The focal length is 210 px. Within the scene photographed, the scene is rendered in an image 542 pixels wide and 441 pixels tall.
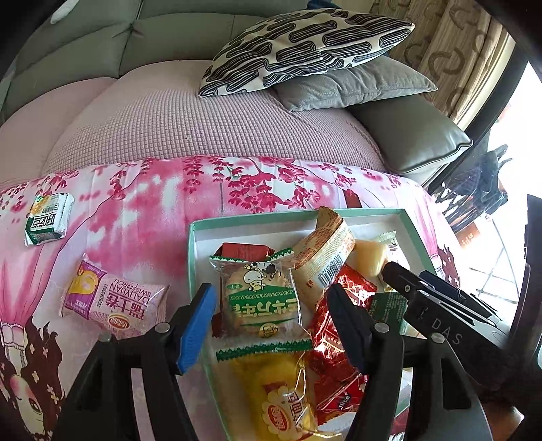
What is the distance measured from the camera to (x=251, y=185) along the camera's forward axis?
239mm

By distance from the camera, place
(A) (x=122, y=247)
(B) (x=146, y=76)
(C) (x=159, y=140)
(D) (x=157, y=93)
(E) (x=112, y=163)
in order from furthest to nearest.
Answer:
(B) (x=146, y=76), (D) (x=157, y=93), (C) (x=159, y=140), (E) (x=112, y=163), (A) (x=122, y=247)

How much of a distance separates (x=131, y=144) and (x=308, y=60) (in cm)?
31.9

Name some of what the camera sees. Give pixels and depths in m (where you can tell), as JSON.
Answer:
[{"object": "box", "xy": [411, 239], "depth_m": 0.256}, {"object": "green pack", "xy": [47, 218]}, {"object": "cookie pack", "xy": [261, 299], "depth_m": 0.133}, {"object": "pink roll", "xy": [112, 301], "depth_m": 0.116}]

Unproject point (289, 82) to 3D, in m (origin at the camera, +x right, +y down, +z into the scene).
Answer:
(0.038, -0.301, 0.336)

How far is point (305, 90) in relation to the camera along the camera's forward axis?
33.0 cm

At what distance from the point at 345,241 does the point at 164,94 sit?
0.406 meters

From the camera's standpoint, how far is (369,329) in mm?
72

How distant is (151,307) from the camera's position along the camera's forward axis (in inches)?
5.08

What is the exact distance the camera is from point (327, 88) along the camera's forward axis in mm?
330

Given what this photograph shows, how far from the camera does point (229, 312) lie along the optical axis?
0.126 meters

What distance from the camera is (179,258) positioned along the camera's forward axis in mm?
179

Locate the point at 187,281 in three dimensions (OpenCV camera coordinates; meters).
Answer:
(-0.073, 0.042, 0.170)

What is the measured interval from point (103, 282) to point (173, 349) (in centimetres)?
10.9

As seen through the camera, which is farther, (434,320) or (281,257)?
(281,257)

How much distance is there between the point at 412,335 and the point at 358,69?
0.491 meters

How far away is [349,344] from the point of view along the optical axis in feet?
0.244
